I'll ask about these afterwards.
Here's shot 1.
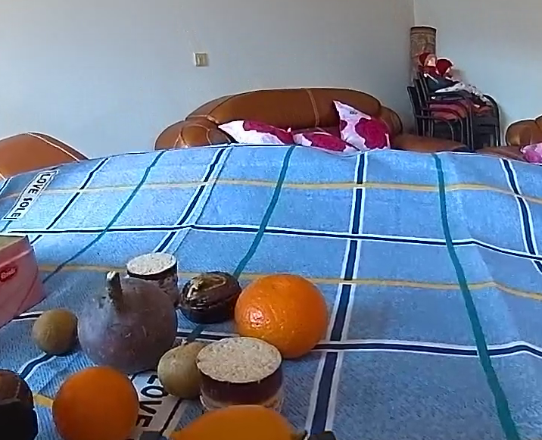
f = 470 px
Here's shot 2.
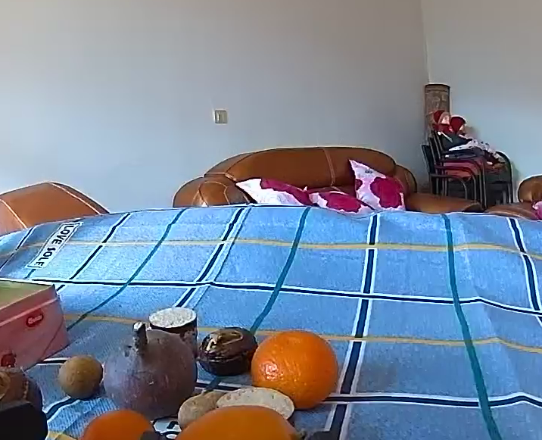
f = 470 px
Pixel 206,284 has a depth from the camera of 16.7 in.
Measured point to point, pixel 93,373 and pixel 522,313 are 13.0 in apart.
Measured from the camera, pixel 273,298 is 15.5 in away.
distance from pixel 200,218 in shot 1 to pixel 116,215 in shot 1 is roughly 3.8 in
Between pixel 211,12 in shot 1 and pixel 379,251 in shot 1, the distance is 114.6 in.
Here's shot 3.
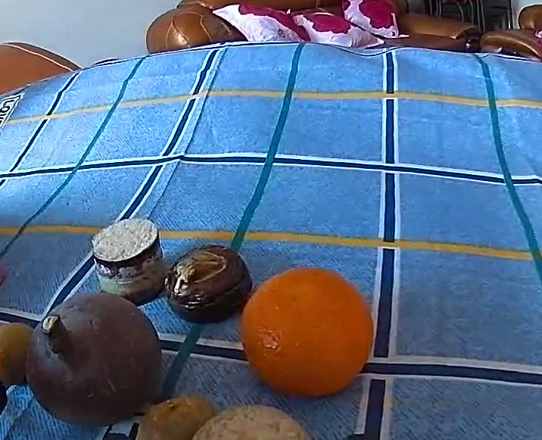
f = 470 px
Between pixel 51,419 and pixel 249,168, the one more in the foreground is pixel 51,419.
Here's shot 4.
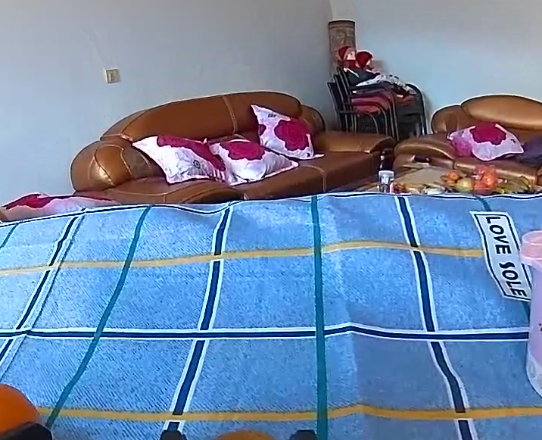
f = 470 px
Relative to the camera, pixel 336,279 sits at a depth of 13.3 in.
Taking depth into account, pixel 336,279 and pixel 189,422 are 6.2 in apart.
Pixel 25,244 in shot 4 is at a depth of 16.3 in.
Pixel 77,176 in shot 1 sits 21.1 in from the camera.
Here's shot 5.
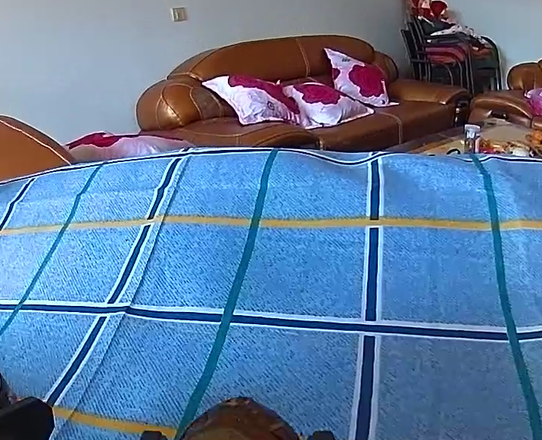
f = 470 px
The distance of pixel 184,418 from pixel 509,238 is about 8.5 in.
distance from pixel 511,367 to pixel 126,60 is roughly 102.5 in
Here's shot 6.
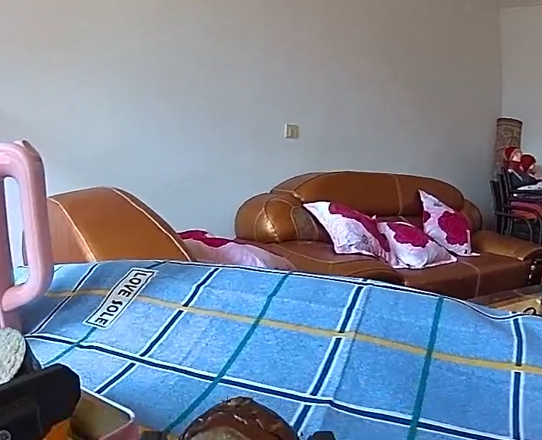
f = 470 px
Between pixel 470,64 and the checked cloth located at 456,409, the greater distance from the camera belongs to pixel 470,64.
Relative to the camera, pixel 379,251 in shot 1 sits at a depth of 13.8 in.
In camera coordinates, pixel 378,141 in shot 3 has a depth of 12.4 in.
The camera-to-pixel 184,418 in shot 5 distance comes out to 7.5 in.
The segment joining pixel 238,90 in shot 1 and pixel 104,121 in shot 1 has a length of 38.1 in.
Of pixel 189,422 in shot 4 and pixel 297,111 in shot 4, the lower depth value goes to pixel 189,422 in shot 4.
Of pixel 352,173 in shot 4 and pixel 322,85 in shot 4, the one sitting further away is pixel 322,85 in shot 4.
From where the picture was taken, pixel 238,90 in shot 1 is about 121.4 in away.
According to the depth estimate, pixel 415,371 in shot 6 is 13.3 in from the camera.
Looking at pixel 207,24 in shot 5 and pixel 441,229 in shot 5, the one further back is pixel 207,24 in shot 5.
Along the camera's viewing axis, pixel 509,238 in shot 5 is 10.3 in out.
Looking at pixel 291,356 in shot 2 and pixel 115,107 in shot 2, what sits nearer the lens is pixel 291,356 in shot 2.
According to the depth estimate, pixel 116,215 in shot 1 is 17.9 in from the camera.
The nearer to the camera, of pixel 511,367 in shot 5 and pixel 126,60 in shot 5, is pixel 511,367 in shot 5.
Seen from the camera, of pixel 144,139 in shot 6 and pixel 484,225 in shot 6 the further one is pixel 484,225 in shot 6.
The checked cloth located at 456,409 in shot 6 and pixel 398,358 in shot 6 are 2.6 in apart.
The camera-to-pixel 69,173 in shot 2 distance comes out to 94.4 in.
